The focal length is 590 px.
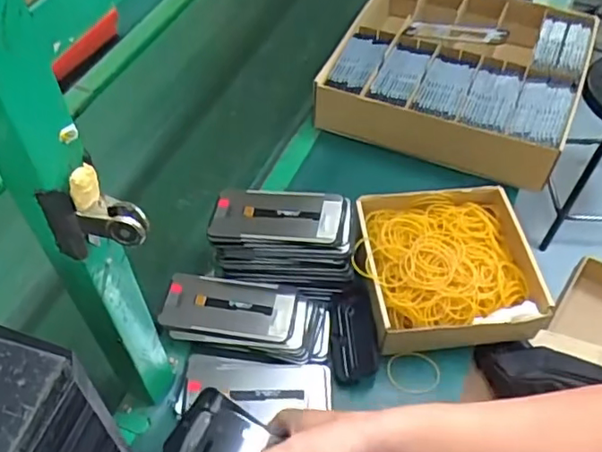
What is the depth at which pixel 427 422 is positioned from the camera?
461 mm

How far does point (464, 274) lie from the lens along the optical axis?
0.68 m

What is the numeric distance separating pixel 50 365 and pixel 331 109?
0.67 meters

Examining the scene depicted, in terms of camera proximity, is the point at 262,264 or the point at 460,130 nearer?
the point at 262,264

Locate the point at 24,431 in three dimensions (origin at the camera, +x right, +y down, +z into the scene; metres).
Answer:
(-0.135, 0.101, 0.283)

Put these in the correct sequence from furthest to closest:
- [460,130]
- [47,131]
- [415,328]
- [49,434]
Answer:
[460,130]
[415,328]
[47,131]
[49,434]

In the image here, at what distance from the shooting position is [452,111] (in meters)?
0.85

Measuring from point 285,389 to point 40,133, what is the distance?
1.352 ft

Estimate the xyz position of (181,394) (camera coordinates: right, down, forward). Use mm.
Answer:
(-138, 194, 671)

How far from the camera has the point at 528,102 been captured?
2.883ft

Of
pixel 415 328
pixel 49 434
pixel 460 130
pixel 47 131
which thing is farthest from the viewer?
pixel 460 130

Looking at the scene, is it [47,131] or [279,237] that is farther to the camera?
[279,237]

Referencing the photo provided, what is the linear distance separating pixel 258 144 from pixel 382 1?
36.8 cm

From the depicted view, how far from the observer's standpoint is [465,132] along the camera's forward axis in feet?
2.73

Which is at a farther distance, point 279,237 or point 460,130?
point 460,130

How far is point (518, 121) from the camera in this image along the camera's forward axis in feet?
2.79

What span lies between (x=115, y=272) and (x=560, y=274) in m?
1.58

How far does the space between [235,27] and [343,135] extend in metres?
0.33

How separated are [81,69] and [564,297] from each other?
1145 mm

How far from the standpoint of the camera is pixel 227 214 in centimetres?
72.5

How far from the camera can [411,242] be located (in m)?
0.72

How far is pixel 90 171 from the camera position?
1.230 ft

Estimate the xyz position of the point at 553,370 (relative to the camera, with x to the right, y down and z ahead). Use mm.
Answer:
(285, 163, 672)
